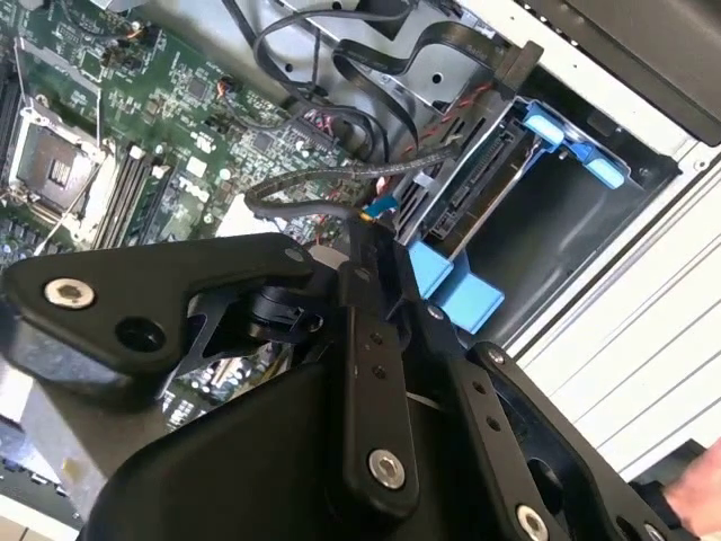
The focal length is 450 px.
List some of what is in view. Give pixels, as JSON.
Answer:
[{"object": "black disk wire", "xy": [319, 209]}]

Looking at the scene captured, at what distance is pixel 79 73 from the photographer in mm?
331

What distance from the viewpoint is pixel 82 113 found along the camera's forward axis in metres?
0.341

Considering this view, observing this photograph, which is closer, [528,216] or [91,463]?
[91,463]

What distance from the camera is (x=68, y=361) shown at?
6.4 cm

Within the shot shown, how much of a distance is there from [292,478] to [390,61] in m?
0.165

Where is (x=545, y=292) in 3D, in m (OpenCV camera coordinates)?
(0.089, 0.011, 0.213)

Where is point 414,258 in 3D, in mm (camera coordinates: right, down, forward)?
(26, -5, 210)

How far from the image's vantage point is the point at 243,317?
0.109 metres

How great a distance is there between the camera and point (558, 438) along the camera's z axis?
9.5 cm

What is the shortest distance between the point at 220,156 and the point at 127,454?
1.015 feet

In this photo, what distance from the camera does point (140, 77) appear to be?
12.83 inches

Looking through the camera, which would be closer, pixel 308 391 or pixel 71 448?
pixel 71 448

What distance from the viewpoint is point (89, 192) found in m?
0.364

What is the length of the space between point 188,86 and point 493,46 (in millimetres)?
260

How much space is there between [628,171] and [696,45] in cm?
4.8

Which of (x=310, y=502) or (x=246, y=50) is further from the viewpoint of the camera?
(x=246, y=50)

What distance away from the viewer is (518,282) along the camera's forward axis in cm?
24.3
